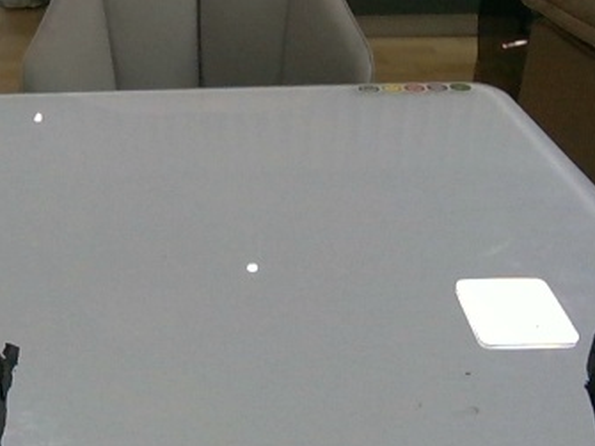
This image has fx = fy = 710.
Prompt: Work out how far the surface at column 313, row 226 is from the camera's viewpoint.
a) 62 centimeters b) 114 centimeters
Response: a

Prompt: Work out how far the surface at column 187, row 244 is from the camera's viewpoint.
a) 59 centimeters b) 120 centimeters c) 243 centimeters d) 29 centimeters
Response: a

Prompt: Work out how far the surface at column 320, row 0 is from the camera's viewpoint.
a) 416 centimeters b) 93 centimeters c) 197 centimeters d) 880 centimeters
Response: b

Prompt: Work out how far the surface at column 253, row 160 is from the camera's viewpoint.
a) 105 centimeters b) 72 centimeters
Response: b

